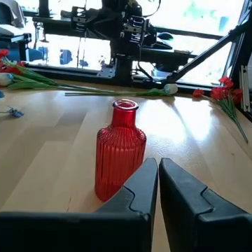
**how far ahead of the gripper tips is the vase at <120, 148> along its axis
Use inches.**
5.3 inches.

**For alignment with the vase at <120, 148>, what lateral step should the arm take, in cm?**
Left by 3.0 centimeters.

